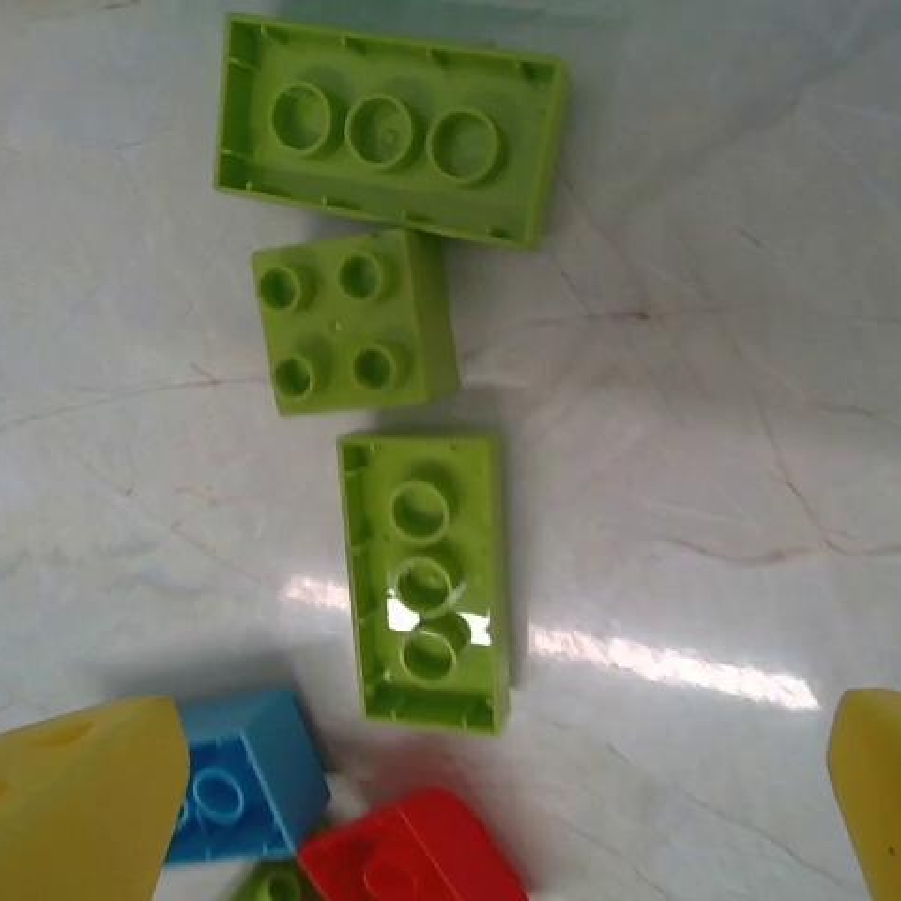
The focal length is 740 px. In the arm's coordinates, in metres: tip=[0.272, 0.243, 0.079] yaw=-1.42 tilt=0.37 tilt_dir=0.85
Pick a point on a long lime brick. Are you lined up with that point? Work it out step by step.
Long lime brick: pixel (428, 573)
Where the gripper would land: (577, 564)
Error right in the image ~ -0.030 m
Error up in the image ~ -0.002 m
Image right, in the arm's axes = (cos(yaw), sin(yaw)) = (cos(-1.42), sin(-1.42)) = (0.150, -0.989)
Image up, in the arm's axes = (-sin(yaw), cos(yaw)) = (0.989, 0.150)
Move = error right * image right + error up * image up = -0.030 * (0.150, -0.989) + (-0.002) * (0.989, 0.150) = (-0.006, 0.029) m
Goal = tip + move = (0.272, 0.243) + (-0.006, 0.029) = (0.266, 0.272) m
Length of the move = sqrt((-0.006)**2 + 0.029**2) = 0.030 m
Lined up (within 0.02 m)? 0.030 >= 0.02, so no
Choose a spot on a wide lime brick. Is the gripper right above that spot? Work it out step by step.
Wide lime brick: pixel (393, 128)
Where the gripper would land: (577, 564)
Error right in the image ~ -0.032 m
Error up in the image ~ 0.086 m
Image right, in the arm's axes = (cos(yaw), sin(yaw)) = (cos(-1.42), sin(-1.42)) = (0.150, -0.989)
Image up, in the arm's axes = (-sin(yaw), cos(yaw)) = (0.989, 0.150)
Move = error right * image right + error up * image up = -0.032 * (0.150, -0.989) + 0.086 * (0.989, 0.150) = (0.080, 0.045) m
Goal = tip + move = (0.272, 0.243) + (0.080, 0.045) = (0.352, 0.288) m
Length of the move = sqrt(0.080**2 + 0.045**2) = 0.092 m
Lined up (within 0.02 m)? 0.092 >= 0.02, so no
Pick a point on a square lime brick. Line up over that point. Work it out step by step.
Square lime brick: pixel (355, 318)
Where the gripper would land: (577, 564)
Error right in the image ~ -0.038 m
Error up in the image ~ 0.051 m
Image right, in the arm's axes = (cos(yaw), sin(yaw)) = (cos(-1.42), sin(-1.42)) = (0.150, -0.989)
Image up, in the arm's axes = (-sin(yaw), cos(yaw)) = (0.989, 0.150)
Move = error right * image right + error up * image up = -0.038 * (0.150, -0.989) + 0.051 * (0.989, 0.150) = (0.045, 0.045) m
Goal = tip + move = (0.272, 0.243) + (0.045, 0.045) = (0.317, 0.288) m
Length of the move = sqrt(0.045**2 + 0.045**2) = 0.064 m
Lined up before the move (within 0.02 m)? 0.064 >= 0.02, so no
